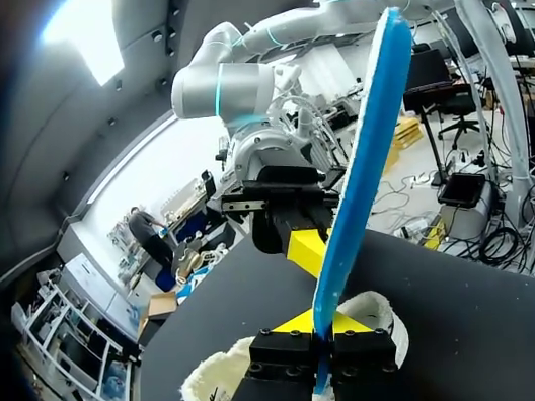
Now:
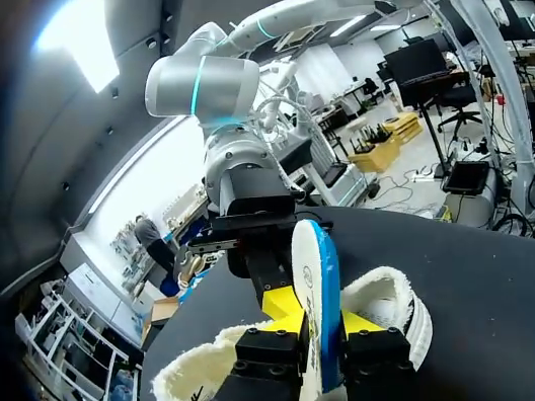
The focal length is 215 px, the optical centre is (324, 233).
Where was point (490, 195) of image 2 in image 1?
[484, 209]
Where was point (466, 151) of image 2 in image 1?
[464, 162]
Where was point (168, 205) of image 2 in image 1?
[167, 198]
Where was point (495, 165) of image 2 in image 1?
[492, 178]
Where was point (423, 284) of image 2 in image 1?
[403, 305]
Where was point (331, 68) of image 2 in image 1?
[336, 68]
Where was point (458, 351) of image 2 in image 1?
[426, 364]
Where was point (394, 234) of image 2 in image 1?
[383, 256]
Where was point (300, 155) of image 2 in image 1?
hidden
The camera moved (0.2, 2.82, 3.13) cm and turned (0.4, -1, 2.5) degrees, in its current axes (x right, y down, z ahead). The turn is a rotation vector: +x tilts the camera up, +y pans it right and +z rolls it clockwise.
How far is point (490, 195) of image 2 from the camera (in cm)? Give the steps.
Match in image 1: (484, 209)
Lens distortion: too large to triangulate
Estimated depth ≈ 71.5 cm
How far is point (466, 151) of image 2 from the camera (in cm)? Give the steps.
Match in image 1: (464, 162)
Lens distortion: too large to triangulate
Estimated depth ≈ 92.4 cm
